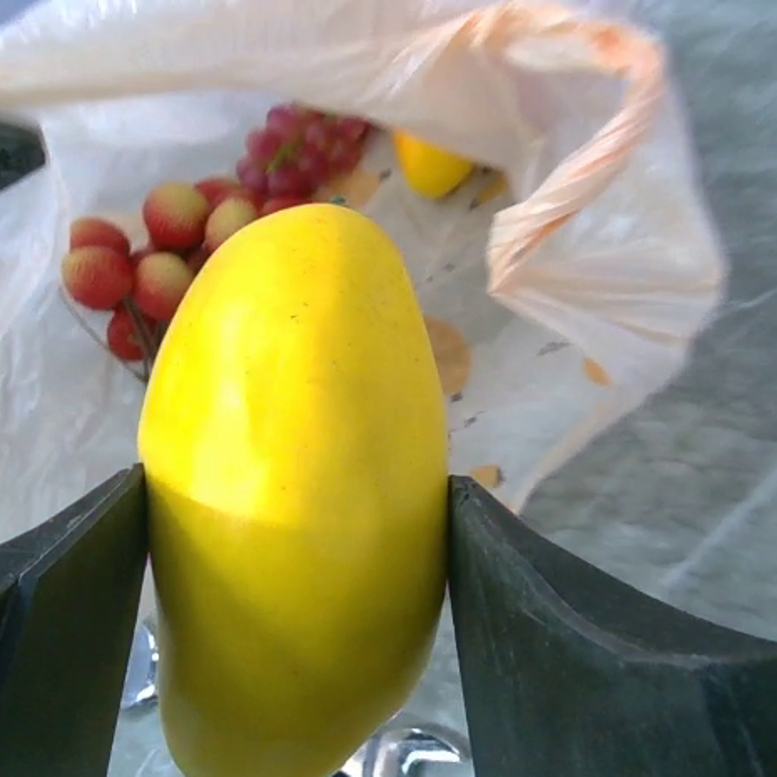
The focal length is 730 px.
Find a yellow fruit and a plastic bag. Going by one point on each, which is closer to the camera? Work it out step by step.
Yellow fruit: at (294, 405), depth: about 12.0 cm
Plastic bag: at (522, 82), depth: about 22.9 cm
Depths: 12.0 < 22.9
Closer to the camera: yellow fruit
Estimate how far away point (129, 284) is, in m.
0.408
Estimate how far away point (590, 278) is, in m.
0.210
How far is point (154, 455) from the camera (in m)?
0.133
